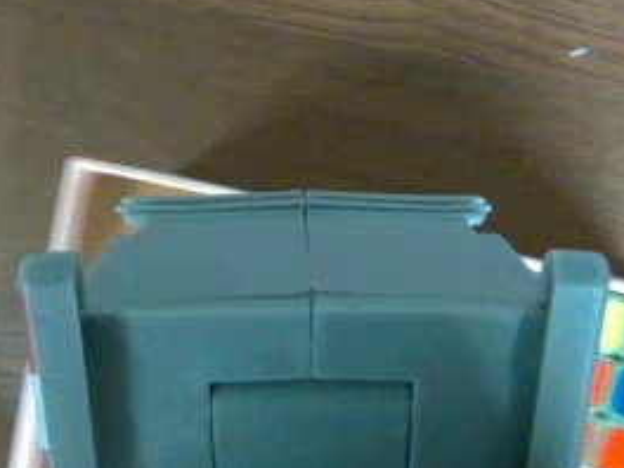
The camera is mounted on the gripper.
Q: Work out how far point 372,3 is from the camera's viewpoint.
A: 29.5 centimeters
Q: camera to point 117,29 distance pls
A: 30.1 centimeters
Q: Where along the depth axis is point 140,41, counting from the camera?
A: 30.0 centimeters
